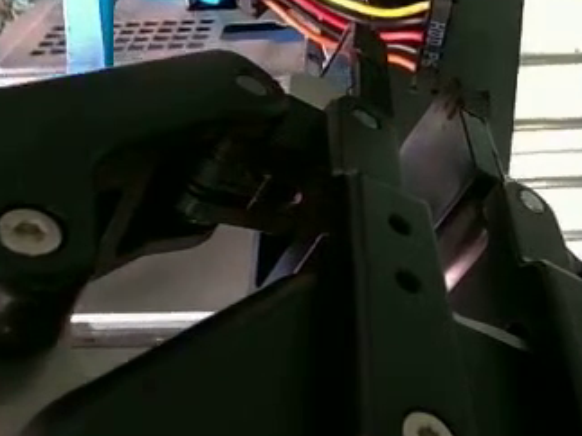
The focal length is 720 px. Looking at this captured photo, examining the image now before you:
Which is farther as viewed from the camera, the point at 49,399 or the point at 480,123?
the point at 480,123

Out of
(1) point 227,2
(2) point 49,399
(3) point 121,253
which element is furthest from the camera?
(1) point 227,2

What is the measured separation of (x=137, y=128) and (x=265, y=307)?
0.028 m

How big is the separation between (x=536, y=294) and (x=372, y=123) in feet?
0.130

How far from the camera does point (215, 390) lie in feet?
0.230

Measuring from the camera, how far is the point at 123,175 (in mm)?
91

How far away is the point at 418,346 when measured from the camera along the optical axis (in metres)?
0.075

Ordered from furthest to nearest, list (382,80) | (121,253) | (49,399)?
1. (382,80)
2. (121,253)
3. (49,399)

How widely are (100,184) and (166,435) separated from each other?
0.109 ft

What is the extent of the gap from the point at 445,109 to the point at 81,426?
0.107 metres

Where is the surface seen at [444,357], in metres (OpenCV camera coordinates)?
(0.016, 0.014, 0.076)

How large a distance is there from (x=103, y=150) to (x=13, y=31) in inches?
7.70

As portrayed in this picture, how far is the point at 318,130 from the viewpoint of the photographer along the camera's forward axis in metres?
0.118

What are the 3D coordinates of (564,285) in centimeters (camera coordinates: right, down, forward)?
(3.8, 0.9, 9.7)

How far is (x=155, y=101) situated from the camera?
96 millimetres

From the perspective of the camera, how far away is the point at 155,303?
257 mm

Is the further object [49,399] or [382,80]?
[382,80]

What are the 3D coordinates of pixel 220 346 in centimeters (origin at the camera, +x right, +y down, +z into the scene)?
(-0.7, 1.3, 7.5)

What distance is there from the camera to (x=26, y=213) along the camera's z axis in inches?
2.85

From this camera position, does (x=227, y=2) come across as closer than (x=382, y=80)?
No

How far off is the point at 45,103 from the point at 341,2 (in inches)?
3.68

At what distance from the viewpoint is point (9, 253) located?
0.223ft

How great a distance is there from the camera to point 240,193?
0.112 m
